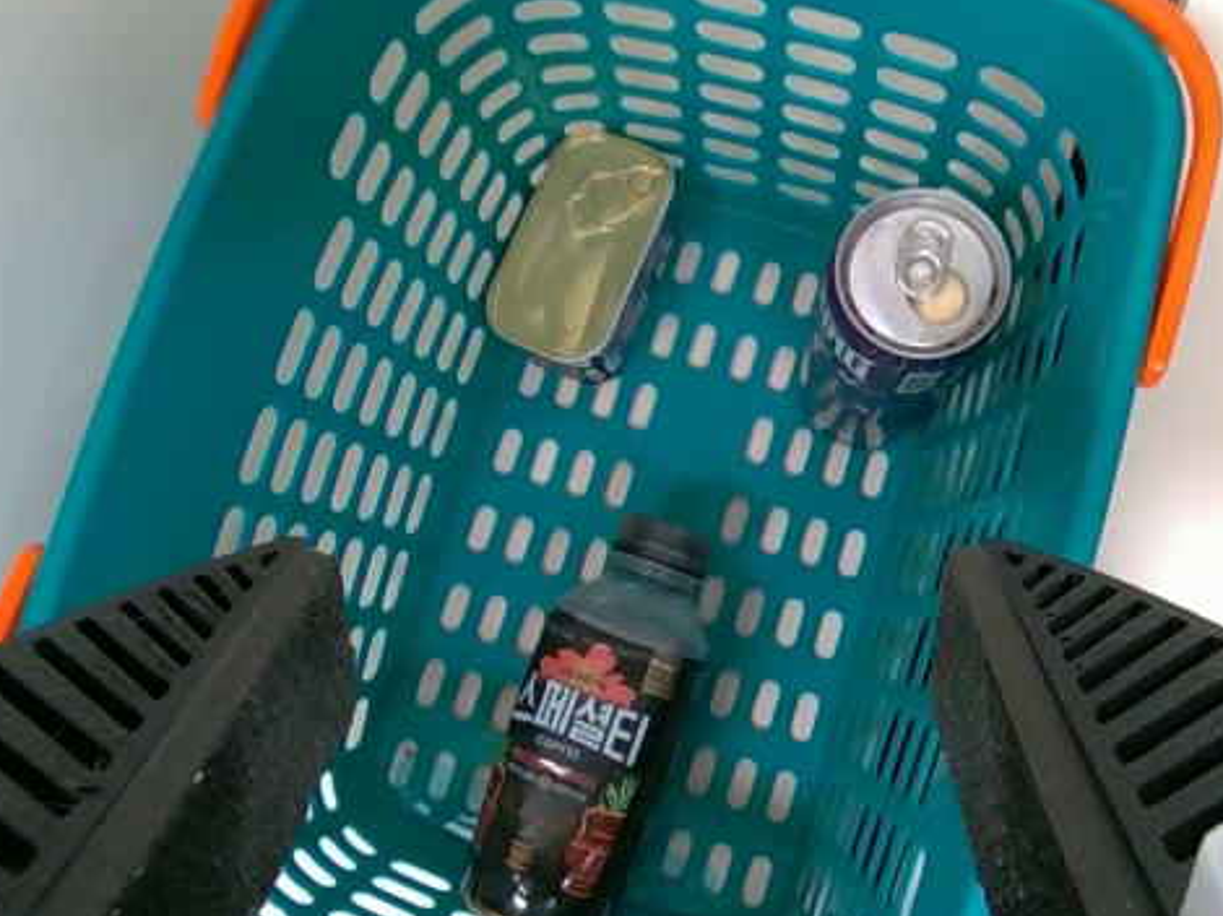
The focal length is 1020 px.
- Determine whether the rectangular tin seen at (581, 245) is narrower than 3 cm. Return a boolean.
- False
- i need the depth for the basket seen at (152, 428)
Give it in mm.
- 278 mm.
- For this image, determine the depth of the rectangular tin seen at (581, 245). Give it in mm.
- 432 mm.
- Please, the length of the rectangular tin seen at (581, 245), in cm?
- 10.4 cm.
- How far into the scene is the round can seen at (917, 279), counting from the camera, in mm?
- 315 mm.
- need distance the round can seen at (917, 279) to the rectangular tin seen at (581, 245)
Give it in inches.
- 6.7 in.
